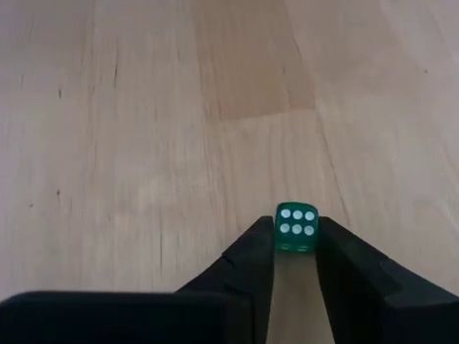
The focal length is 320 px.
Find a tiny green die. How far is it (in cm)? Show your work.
Pixel: (296, 214)
Edges: (296, 202), (296, 251)
Size in pixels = 251 - 202 = 49 px
True size ≈ 1.6 cm
Distance = focal length · true size / size in pixels = 320 · 1.6 / 49 = 10.4 cm
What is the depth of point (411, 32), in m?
0.158
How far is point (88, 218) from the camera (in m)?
0.112
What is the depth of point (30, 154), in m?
0.121
